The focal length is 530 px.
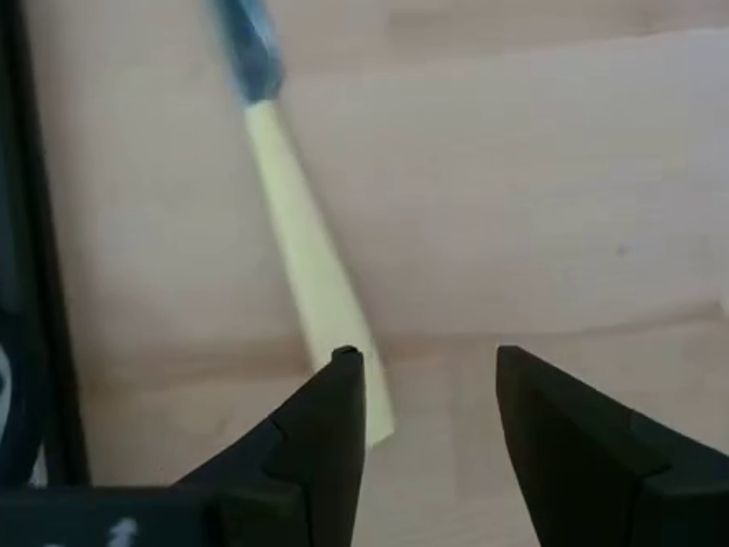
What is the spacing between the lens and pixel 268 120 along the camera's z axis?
0.166 metres

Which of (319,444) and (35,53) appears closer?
(319,444)

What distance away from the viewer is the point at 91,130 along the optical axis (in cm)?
16.6

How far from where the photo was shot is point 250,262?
0.169 m

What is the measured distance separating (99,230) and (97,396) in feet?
0.175

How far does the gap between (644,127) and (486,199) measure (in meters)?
0.055

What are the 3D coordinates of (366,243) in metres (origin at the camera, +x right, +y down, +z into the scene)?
(0.001, -0.009, 0.168)

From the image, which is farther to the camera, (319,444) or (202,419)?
(202,419)

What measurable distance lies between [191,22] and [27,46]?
0.051 m

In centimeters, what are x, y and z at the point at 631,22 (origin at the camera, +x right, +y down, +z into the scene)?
(8.4, -7.9, 16.3)

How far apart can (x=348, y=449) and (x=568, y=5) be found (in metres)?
0.152

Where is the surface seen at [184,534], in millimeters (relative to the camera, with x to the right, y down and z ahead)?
(-12, 18, 36)

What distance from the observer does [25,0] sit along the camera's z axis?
0.164 meters

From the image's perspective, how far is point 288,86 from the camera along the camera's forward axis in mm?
165

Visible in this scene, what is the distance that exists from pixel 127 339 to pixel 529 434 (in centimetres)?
13.3

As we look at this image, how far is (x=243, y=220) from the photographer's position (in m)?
0.168

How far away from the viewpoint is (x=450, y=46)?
16.4cm

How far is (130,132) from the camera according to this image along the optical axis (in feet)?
0.546

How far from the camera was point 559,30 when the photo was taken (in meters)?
0.163

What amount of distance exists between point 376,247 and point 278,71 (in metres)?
0.063

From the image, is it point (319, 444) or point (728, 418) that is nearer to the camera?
point (319, 444)
